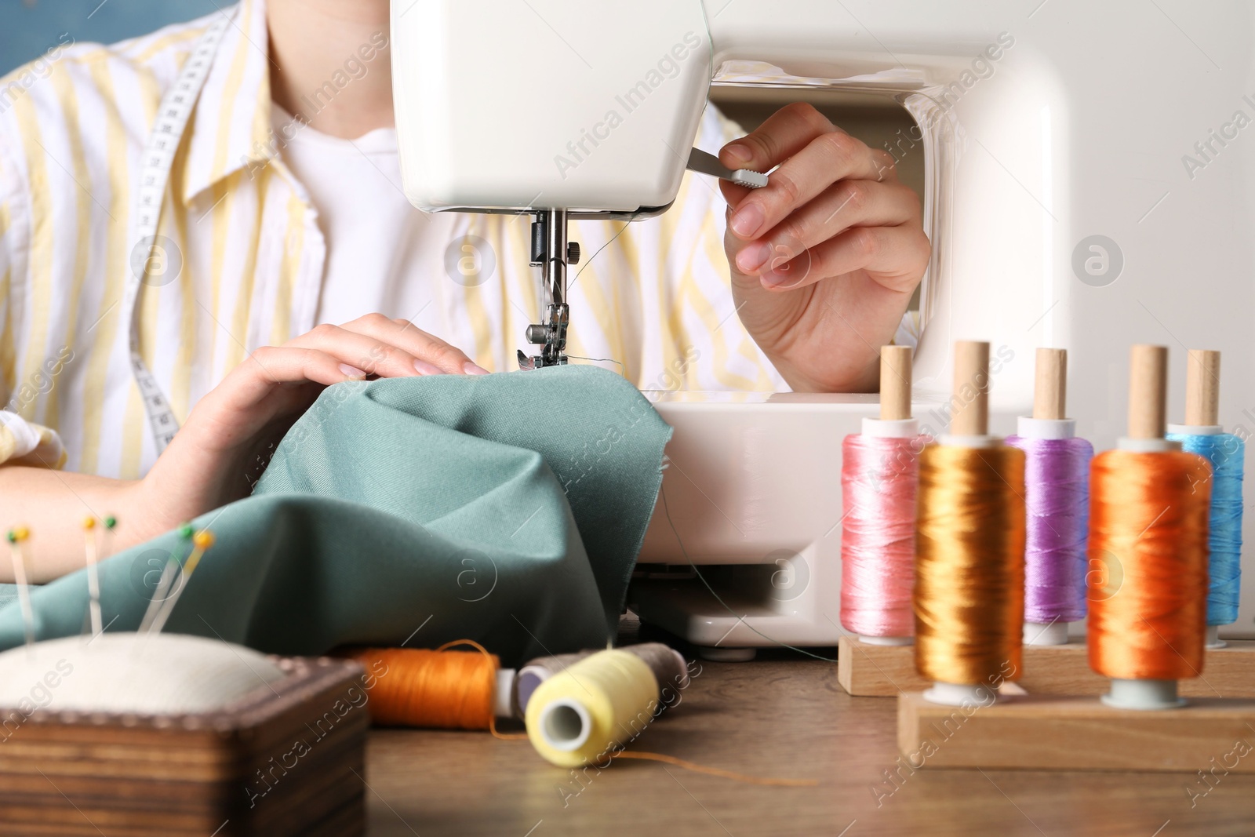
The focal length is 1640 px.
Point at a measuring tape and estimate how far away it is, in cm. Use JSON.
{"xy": [152, 213], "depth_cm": 85.7}
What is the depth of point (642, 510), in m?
0.50
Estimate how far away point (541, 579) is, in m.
0.44
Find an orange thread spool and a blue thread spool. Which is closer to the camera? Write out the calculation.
Orange thread spool: pixel (1147, 564), depth ~ 39.6 cm
Blue thread spool: pixel (1223, 487), depth ~ 46.6 cm
Comparison: 39.6 < 46.6
Closer to the camera: orange thread spool
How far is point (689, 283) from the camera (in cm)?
101.5
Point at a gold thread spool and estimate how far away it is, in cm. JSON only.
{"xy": [969, 565], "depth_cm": 40.0}
